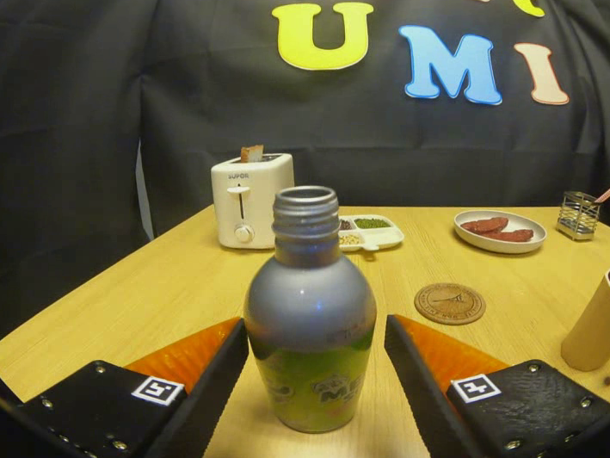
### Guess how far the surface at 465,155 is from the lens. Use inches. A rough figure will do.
roughly 28 in

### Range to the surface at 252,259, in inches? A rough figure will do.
roughly 17 in

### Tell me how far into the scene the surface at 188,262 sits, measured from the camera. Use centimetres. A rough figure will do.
roughly 43 cm

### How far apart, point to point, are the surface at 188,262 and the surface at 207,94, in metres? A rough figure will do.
roughly 0.60 m

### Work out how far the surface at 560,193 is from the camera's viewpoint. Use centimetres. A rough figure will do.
roughly 69 cm

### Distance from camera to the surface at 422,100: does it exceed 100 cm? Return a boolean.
false

